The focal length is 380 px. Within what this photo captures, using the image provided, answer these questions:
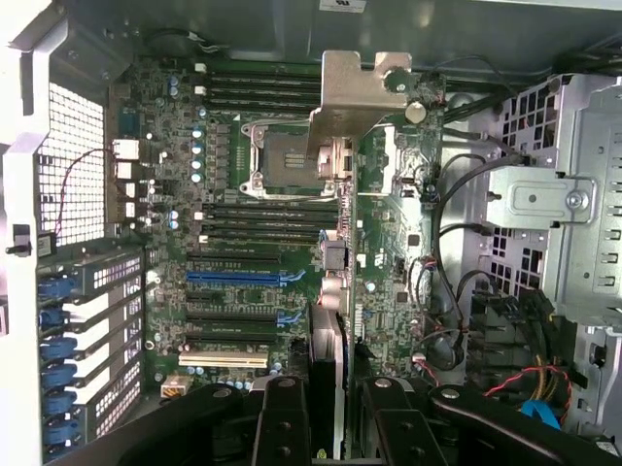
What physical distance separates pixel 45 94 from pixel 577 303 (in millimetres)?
410

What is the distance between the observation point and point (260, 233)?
37.3 cm

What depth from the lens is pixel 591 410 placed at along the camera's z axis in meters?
0.310

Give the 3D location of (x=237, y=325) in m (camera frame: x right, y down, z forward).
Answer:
(-0.073, 0.088, 0.382)

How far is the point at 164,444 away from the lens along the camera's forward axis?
8.1 centimetres

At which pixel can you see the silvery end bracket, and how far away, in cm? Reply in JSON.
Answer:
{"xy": [356, 92], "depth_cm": 10.8}

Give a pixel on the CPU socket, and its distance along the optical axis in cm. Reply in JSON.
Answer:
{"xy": [288, 160], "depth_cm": 36.7}

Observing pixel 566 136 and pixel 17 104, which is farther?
pixel 566 136

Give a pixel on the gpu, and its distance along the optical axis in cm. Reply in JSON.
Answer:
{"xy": [328, 339], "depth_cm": 13.6}

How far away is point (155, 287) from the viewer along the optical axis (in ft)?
1.238

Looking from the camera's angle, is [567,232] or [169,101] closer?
[567,232]

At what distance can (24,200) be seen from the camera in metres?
0.218

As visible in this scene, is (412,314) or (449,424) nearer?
(449,424)

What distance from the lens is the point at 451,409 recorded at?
0.094 meters

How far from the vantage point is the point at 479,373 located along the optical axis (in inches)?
12.79

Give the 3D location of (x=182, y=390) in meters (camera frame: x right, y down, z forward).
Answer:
(-0.122, 0.146, 0.363)

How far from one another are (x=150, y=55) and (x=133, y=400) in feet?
1.049

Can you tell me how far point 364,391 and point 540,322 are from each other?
265 millimetres

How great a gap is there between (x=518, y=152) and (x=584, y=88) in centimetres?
7.1

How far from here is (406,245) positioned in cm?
38.2
